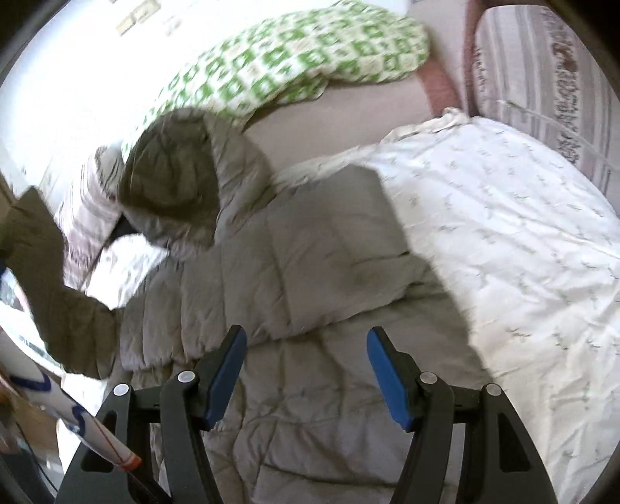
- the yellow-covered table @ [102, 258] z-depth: can't see any yellow-covered table
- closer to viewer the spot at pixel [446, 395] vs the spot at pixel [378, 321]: the spot at pixel [446, 395]
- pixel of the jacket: [295, 279]
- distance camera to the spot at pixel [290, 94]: 35 centimetres
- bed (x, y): [504, 233]
